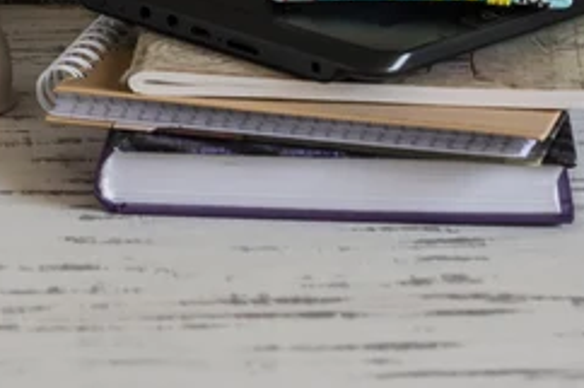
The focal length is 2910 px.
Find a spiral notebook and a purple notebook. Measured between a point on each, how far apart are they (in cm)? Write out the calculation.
Spiral notebook: at (302, 124), depth ≈ 109.3 cm
Purple notebook: at (329, 181), depth ≈ 109.8 cm
Gap across the image ≈ 2.5 cm
Depth gap = 109.8 - 109.3 = 0.5 cm
Distance = sqrt(gap across the image^2 + depth gap^2) = sqrt(2.5^2 + 0.5^2) = 2.5 cm
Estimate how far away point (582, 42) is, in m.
1.120
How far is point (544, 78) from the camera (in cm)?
108.5
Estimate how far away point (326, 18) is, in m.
1.111
